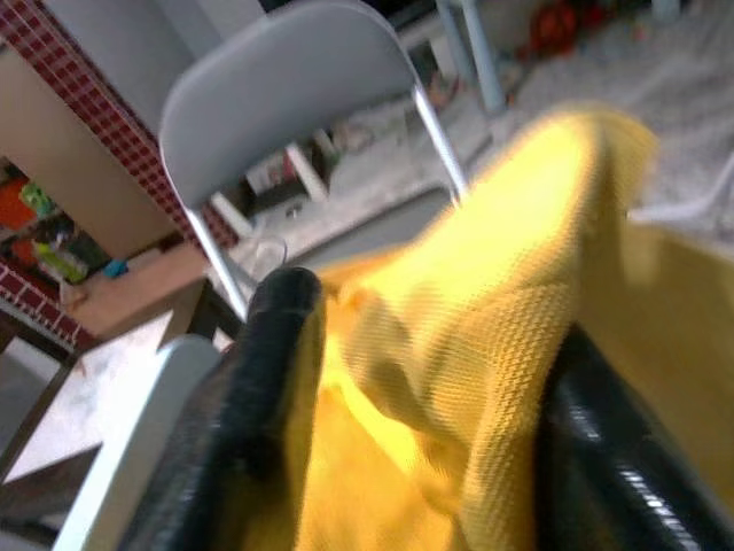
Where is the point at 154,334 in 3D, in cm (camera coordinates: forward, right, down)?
(85.3, -39.7, 10.6)

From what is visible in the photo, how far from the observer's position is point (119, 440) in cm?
30.5

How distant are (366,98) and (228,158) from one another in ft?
0.790

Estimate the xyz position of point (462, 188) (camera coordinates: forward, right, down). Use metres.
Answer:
(0.705, 0.141, -0.134)

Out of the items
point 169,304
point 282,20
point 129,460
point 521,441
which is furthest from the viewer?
point 169,304

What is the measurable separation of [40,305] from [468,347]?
4.125ft

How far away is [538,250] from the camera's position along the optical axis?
6.6 centimetres

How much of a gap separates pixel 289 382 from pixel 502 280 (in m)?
0.034

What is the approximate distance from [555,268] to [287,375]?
40mm

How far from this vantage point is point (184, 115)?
2.472ft

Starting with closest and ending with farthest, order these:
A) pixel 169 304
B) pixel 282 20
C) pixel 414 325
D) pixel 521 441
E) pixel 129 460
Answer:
pixel 521 441 < pixel 414 325 < pixel 129 460 < pixel 282 20 < pixel 169 304

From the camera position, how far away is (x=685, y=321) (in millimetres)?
103

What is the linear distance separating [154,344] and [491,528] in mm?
869

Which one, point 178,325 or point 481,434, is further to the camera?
point 178,325

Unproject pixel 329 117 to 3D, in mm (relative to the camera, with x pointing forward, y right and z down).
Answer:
(728, -63, -250)

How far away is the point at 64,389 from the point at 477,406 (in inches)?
40.29

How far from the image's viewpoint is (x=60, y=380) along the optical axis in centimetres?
91.1

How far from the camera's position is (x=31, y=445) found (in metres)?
0.802

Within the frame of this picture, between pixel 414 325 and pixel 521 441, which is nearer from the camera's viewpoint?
pixel 521 441

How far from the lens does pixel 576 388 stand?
0.192ft

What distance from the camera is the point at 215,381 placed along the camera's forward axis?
65 millimetres

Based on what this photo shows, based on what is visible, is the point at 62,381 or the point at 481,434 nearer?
the point at 481,434

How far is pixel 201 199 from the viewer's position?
768 mm
